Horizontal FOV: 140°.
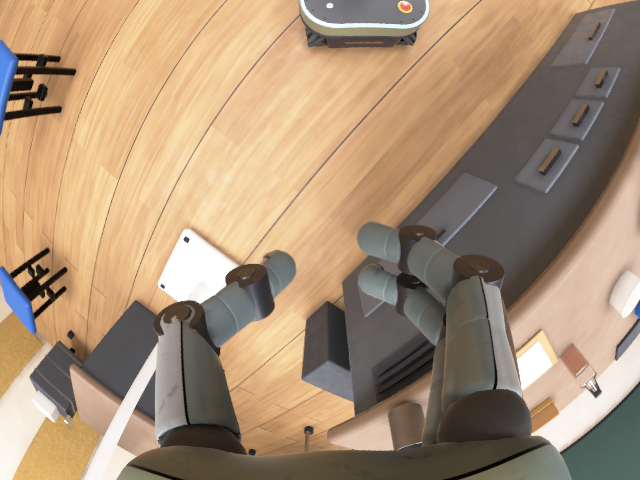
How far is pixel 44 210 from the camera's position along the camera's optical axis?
3.572 feet

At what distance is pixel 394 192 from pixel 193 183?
87.8cm

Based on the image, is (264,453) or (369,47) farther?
(264,453)

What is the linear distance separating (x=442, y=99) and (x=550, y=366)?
3.325ft

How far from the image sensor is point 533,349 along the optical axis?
14.52 inches

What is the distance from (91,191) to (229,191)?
0.894 m

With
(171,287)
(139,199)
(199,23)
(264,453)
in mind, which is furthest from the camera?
(264,453)

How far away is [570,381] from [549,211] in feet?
2.006

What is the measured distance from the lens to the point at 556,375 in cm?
45.1

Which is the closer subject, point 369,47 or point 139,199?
point 369,47

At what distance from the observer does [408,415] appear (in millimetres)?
403

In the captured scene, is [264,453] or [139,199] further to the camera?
[264,453]

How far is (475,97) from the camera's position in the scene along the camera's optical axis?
87.1 cm

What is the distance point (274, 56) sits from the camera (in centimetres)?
83.7

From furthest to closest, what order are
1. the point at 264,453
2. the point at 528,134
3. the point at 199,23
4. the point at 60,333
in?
the point at 264,453 > the point at 60,333 > the point at 199,23 > the point at 528,134

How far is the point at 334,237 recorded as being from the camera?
1.148m

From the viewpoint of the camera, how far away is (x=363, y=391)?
640 mm

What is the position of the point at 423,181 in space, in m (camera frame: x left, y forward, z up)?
(-0.442, 1.036, 0.250)

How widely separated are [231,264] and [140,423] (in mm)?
960

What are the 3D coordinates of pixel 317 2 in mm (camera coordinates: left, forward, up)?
(8, 560, 720)

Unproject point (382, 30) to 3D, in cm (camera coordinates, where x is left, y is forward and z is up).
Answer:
(-19.5, 61.3, 65.2)

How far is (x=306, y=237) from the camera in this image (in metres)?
1.149

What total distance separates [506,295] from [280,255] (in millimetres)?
562
